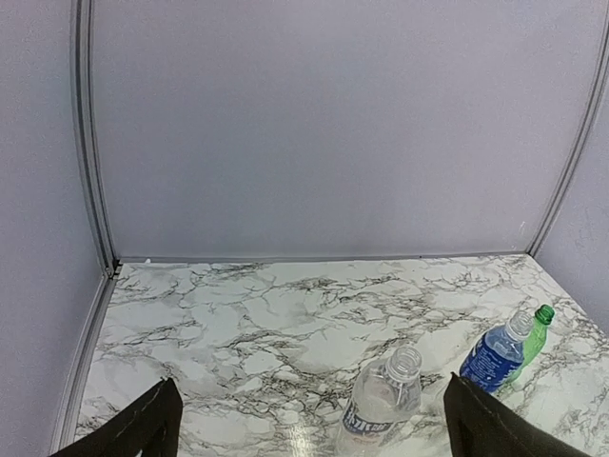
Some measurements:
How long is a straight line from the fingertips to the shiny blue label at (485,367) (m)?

0.311 m

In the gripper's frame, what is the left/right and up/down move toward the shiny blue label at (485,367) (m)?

right: 0.199 m; down: 0.179 m

